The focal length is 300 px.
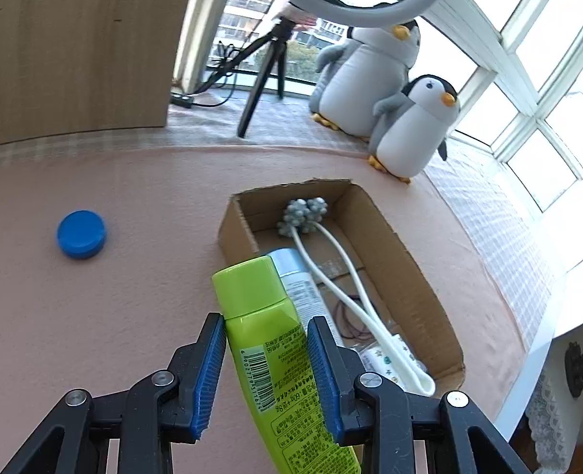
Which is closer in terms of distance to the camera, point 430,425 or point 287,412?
point 430,425

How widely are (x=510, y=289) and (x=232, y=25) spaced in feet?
2.514

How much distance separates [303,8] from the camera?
0.321 meters

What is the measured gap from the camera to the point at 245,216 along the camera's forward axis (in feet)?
0.946

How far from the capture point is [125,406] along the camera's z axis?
0.059 m

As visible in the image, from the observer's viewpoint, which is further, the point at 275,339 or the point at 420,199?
the point at 420,199

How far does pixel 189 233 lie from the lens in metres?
0.286

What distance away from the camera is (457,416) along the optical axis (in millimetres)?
59

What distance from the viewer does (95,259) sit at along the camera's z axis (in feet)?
0.740

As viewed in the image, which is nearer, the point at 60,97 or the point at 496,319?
the point at 60,97

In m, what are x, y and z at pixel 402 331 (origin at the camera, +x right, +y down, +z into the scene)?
(0.132, 0.109, 0.318)

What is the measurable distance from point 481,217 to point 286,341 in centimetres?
75.3

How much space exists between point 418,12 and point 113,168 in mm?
434

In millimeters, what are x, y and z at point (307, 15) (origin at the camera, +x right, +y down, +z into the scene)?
(30, -310, 332)

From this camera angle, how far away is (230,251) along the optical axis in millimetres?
272

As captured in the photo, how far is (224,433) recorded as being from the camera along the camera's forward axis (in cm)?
19.2

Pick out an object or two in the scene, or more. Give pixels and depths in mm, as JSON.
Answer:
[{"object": "blue lid", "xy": [80, 234], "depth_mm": 220}, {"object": "green tube", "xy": [284, 358], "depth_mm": 108}, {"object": "box", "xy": [418, 272], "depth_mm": 302}]

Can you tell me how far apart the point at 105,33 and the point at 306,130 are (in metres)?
0.367
